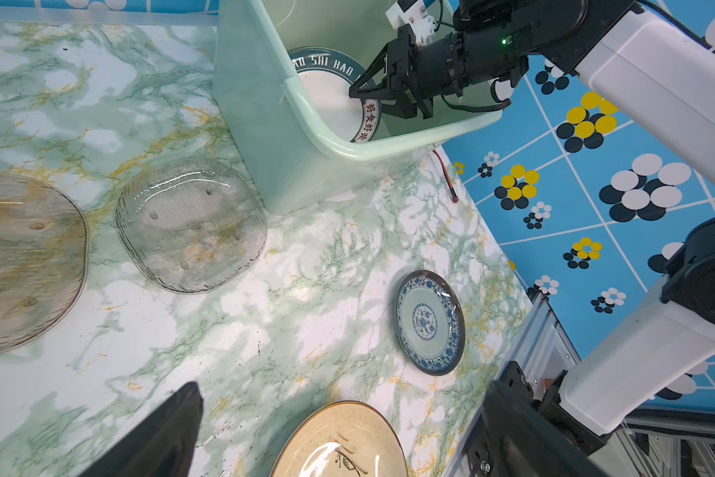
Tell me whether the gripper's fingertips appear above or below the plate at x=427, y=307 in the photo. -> below
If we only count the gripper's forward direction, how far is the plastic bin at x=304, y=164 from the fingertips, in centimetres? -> 21.4 cm
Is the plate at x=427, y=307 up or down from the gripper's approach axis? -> down
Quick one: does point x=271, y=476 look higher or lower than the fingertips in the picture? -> lower
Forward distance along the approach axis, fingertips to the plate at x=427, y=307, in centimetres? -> 32.3 cm
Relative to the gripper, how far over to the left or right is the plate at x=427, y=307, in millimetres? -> 155 mm right
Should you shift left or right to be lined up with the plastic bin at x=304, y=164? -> left
